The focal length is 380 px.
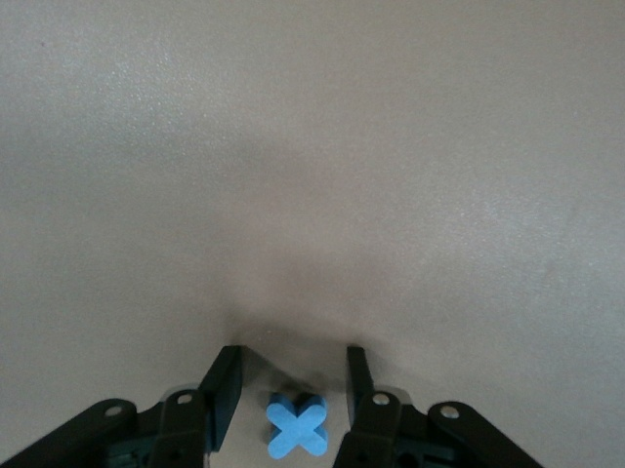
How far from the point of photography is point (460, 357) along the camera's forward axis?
153 millimetres

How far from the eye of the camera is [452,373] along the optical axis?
154 mm

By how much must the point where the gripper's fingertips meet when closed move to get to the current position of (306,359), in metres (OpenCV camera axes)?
(0.006, -0.013, -0.010)

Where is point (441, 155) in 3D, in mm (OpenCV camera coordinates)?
(48, -32, 144)

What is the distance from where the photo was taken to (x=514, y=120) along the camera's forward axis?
0.142m

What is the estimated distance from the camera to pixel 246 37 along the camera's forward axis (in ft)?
0.463

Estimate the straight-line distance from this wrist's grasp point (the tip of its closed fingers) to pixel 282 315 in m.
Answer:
0.033

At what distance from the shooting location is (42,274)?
0.154 meters

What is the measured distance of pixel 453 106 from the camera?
0.465ft

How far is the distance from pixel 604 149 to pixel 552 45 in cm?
4.4

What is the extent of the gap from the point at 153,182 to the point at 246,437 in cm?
11.2

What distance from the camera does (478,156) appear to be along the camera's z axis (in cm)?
14.4

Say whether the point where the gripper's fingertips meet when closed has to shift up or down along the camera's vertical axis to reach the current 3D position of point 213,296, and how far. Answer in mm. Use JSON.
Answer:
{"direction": "up", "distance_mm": 39}

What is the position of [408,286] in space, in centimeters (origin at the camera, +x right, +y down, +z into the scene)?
(3.7, 1.9, 15.0)

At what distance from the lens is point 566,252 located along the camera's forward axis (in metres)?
0.147

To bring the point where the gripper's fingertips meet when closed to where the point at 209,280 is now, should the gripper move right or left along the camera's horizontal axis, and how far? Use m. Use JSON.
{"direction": "left", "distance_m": 0.032}

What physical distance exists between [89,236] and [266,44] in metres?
0.103

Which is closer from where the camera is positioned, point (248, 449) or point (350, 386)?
point (350, 386)

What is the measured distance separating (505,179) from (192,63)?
127 mm

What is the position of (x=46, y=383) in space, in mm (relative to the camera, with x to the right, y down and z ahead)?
(-114, 62, 158)

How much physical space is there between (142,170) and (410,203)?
10.6 cm

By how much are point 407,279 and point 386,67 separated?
8.1 centimetres

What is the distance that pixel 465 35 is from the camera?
139mm
